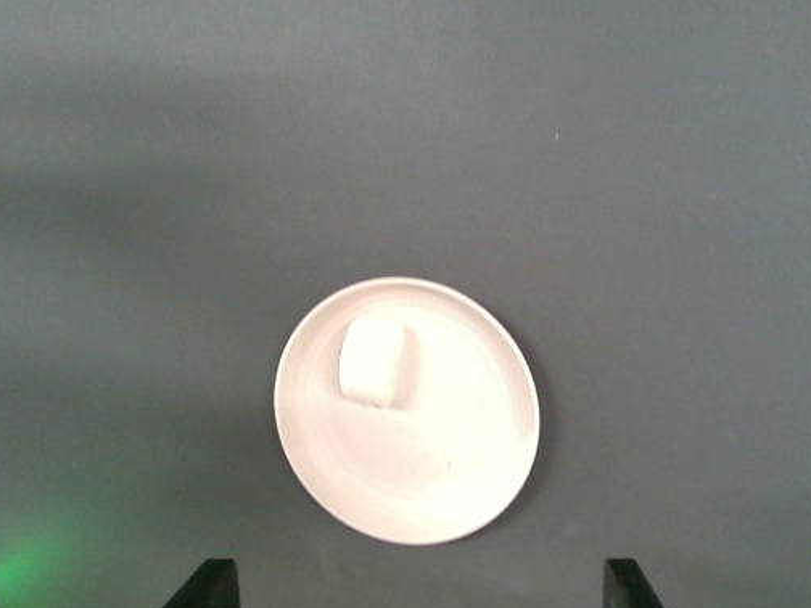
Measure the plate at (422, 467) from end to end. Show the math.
Actual size ≈ 19.8 cm
Endpoints: (406, 279), (406, 542)
Size in pixels = 542 - 279 = 263 px
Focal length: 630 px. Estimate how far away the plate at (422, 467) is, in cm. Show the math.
Depth = focal length * actual size / size in pixels = 630 * 19.8 / 263 = 47.4 cm
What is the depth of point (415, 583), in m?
0.499
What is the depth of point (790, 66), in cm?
37.8
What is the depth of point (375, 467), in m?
0.477
